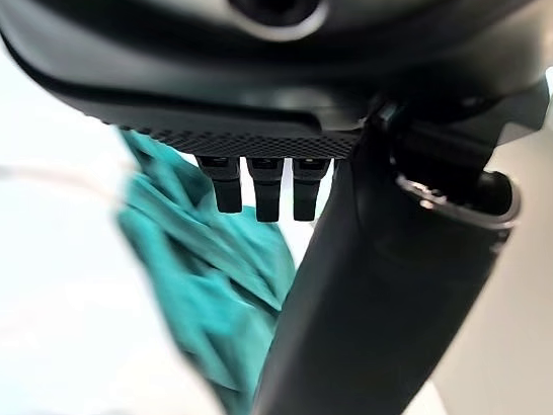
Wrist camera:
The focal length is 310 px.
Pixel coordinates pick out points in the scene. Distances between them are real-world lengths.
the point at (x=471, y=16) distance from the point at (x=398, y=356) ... 6 centimetres.
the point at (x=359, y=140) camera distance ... 7 centimetres.
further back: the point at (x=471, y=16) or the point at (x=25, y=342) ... The point at (x=25, y=342).
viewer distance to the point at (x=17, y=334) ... 16 centimetres.
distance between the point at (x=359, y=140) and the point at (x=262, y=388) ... 8 centimetres.
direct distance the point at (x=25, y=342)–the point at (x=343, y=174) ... 19 centimetres.
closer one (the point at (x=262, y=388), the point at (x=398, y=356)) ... The point at (x=398, y=356).
